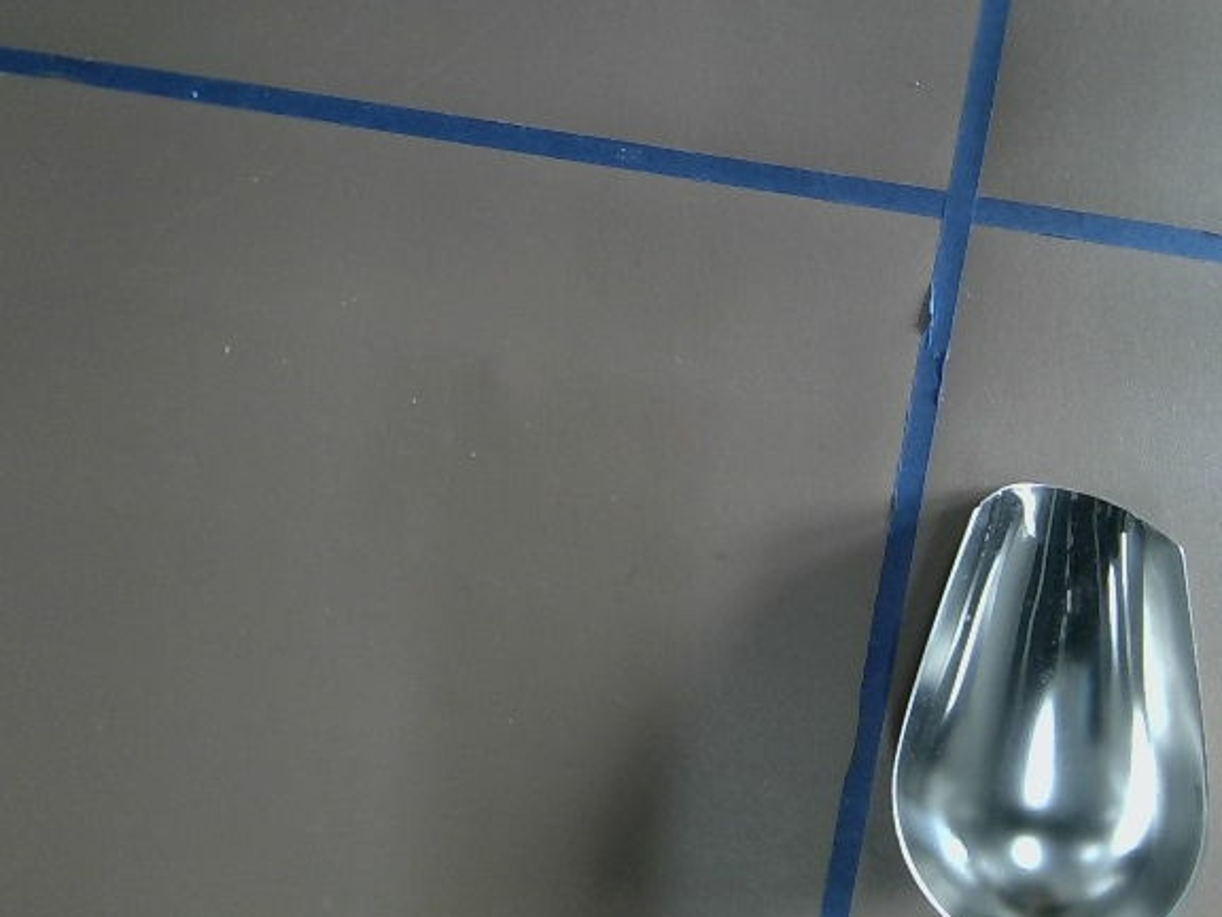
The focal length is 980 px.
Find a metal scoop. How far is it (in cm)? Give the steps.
Position in the image: (1053, 716)
Opposite edges: (906, 706), (1199, 706)
Apparent size = 1199 - 906 = 293 px
Real size: about 9.7 cm
Depth = focal length * real size / apparent size = 980 * 9.7 / 293 = 32.4 cm
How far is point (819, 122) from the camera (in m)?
0.36
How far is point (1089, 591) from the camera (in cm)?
33.5
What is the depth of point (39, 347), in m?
0.38
